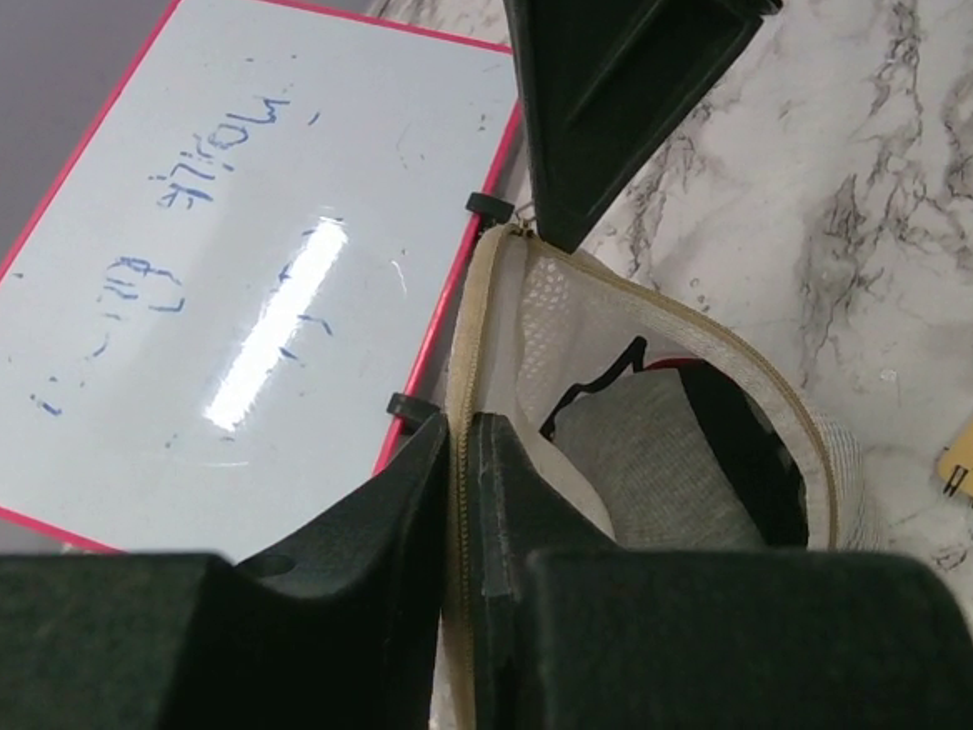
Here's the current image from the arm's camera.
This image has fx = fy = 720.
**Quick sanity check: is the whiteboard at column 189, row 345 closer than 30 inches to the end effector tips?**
yep

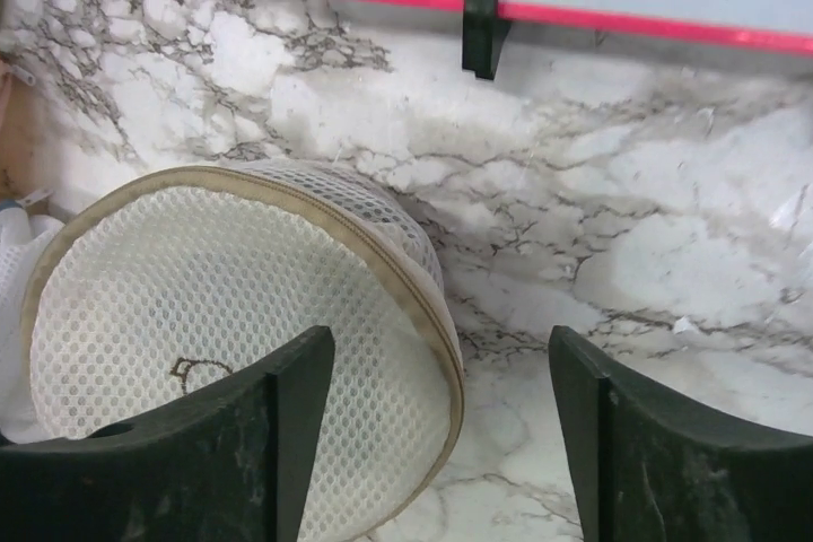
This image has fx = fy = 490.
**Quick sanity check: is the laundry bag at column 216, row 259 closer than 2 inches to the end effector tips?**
nope

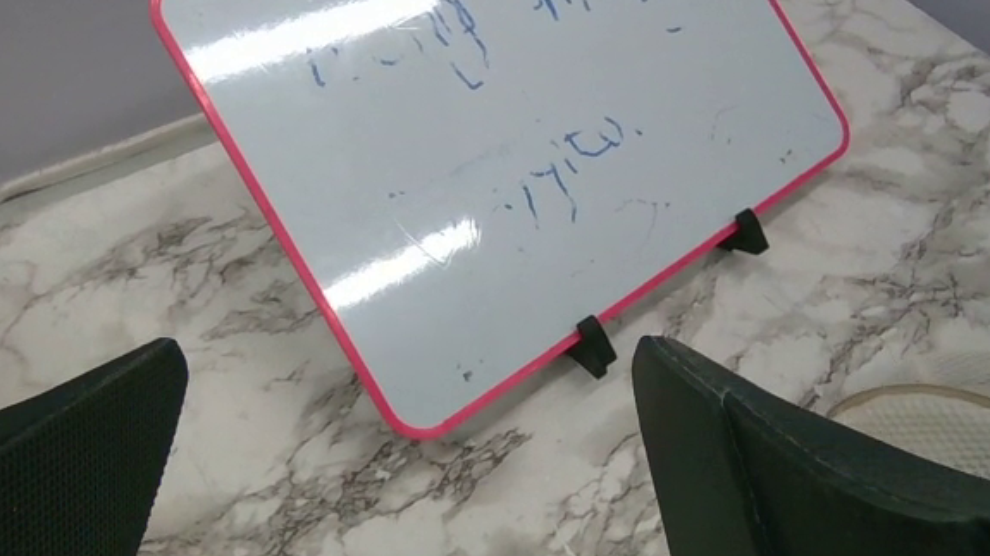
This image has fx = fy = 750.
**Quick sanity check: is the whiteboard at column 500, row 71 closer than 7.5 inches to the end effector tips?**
nope

